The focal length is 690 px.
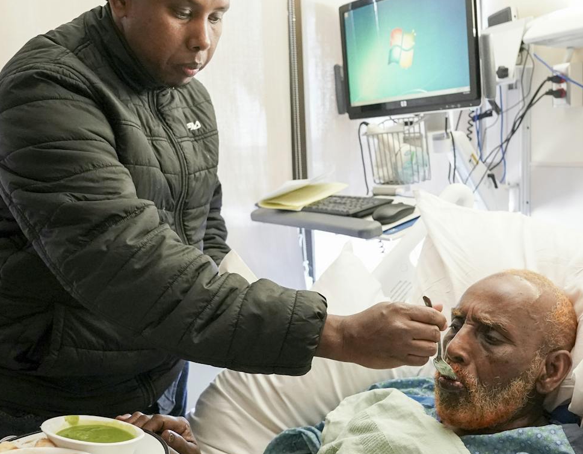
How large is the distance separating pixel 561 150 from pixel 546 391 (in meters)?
1.21

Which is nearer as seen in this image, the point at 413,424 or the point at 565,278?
the point at 413,424

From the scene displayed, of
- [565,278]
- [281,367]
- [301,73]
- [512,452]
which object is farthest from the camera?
[301,73]

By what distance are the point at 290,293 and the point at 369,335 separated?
0.14 m

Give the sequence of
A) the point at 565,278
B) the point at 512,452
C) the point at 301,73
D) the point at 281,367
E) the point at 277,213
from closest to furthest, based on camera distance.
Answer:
the point at 281,367 < the point at 512,452 < the point at 565,278 < the point at 277,213 < the point at 301,73

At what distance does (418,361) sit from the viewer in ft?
3.40

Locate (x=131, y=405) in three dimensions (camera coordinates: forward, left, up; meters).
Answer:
(1.43, 0.33, -0.37)

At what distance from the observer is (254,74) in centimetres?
282

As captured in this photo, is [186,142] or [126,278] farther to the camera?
[186,142]

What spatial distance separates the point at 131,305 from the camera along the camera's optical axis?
1.06 metres

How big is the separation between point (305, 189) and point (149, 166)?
1249mm

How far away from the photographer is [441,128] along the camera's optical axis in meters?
2.45

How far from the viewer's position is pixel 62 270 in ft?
3.59

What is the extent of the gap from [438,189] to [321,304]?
2079 mm

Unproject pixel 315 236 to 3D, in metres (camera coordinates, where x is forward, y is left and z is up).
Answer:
(3.06, -0.11, -0.04)

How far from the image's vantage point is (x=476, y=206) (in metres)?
2.70

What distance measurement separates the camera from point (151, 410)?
62.8 inches

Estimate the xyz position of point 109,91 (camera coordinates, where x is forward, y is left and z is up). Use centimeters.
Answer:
(126, 33, 24)

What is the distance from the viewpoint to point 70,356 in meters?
1.30

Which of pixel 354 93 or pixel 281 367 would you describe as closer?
pixel 281 367

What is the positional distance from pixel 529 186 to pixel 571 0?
2.12 ft

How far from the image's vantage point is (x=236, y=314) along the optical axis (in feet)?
3.41

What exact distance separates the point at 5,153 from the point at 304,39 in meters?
2.00
